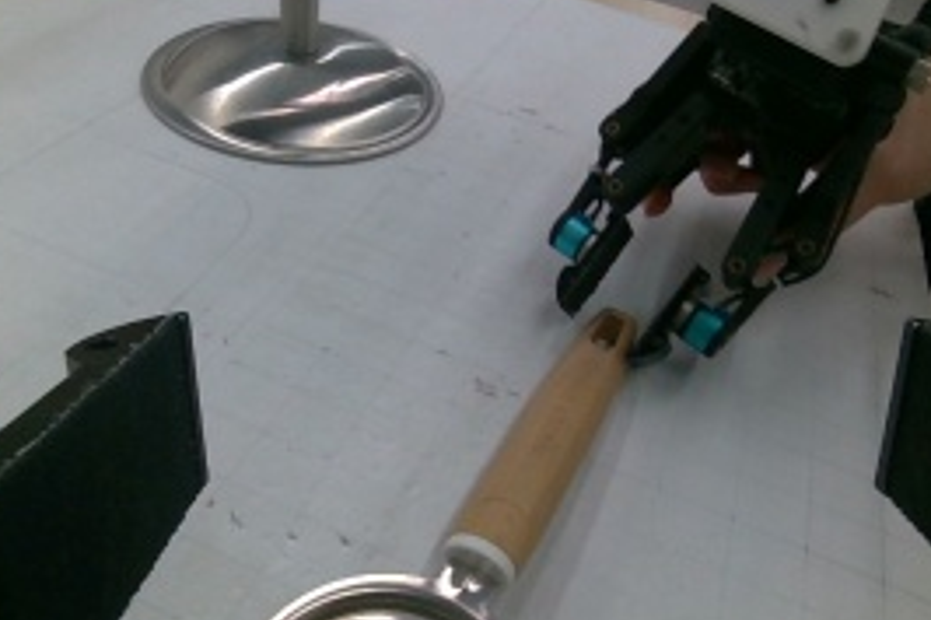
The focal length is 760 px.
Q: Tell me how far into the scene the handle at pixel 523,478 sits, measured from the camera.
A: About 21.5 cm
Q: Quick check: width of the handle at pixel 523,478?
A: About 2.1 cm
